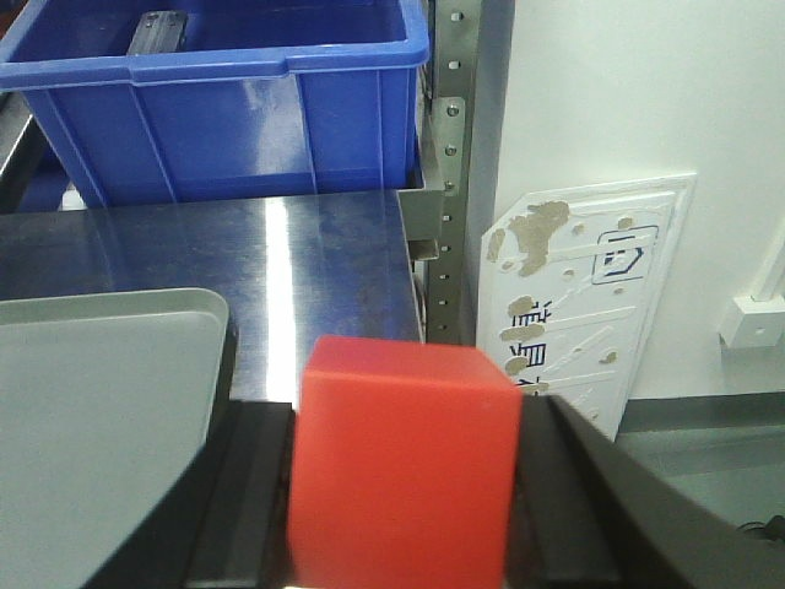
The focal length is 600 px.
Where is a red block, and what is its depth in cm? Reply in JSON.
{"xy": [407, 430], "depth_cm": 8.8}
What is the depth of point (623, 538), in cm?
7.5
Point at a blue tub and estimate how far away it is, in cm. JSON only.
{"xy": [287, 97], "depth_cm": 50.8}
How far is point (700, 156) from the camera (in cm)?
86.1
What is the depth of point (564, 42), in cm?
73.0
